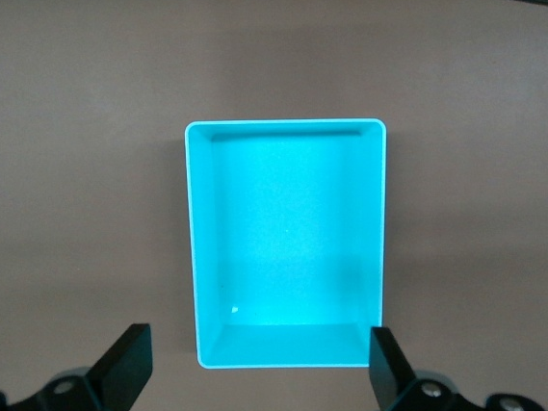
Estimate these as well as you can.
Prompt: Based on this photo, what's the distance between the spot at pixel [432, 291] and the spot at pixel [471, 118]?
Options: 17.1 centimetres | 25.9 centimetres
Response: 25.9 centimetres

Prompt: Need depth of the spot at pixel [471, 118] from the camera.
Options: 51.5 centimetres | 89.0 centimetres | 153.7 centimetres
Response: 51.5 centimetres

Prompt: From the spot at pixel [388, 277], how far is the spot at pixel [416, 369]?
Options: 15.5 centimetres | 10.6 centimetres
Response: 15.5 centimetres

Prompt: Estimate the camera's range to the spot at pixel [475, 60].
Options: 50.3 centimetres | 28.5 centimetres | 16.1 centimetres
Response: 50.3 centimetres

